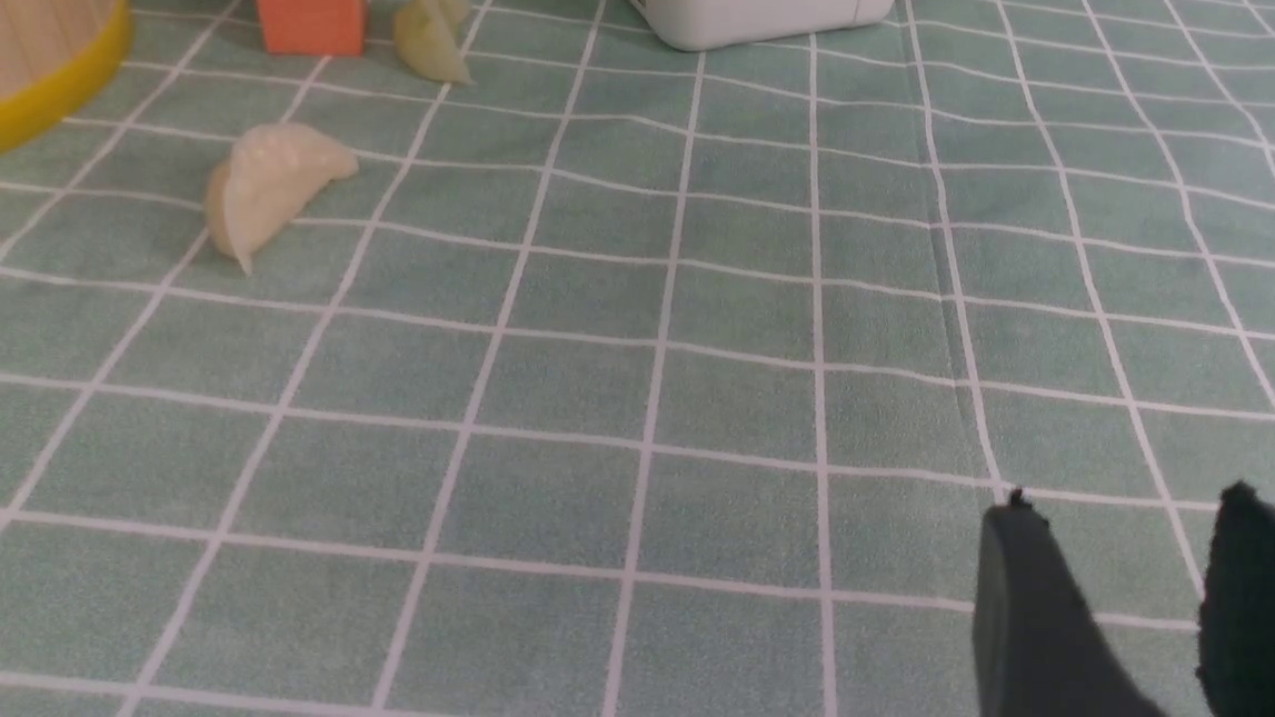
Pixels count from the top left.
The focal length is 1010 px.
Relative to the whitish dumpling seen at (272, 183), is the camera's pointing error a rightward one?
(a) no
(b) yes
b
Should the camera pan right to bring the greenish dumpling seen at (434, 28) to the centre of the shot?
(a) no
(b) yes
a
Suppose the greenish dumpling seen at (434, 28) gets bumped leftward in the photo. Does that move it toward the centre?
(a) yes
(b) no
b
